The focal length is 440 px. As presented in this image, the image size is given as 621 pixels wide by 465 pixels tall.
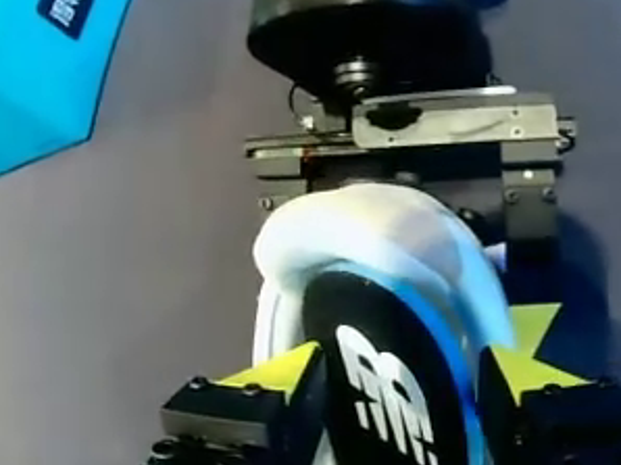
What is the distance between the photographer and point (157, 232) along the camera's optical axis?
0.289 metres

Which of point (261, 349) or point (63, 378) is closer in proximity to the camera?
point (261, 349)

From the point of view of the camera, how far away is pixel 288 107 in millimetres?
263

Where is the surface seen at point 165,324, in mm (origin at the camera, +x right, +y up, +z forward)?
(-95, -60, 271)

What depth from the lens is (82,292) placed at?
1.038 ft

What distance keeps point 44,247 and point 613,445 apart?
0.421 m

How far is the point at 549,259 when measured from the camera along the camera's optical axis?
0.477 ft

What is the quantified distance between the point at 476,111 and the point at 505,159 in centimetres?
2.0

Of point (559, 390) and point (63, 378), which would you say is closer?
point (559, 390)

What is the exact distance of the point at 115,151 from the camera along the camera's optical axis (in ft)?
1.084

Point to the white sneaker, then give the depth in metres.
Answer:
[369, 274], 0.111 metres

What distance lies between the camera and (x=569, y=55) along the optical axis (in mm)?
192

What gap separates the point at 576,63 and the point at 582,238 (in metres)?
0.097

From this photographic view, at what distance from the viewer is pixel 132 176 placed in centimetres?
31.4

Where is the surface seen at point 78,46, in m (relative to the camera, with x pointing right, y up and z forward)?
(-0.219, 0.154, 0.333)

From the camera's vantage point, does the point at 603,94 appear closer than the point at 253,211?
Yes

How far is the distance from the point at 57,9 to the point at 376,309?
37.4cm

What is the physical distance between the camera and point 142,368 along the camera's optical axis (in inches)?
10.81
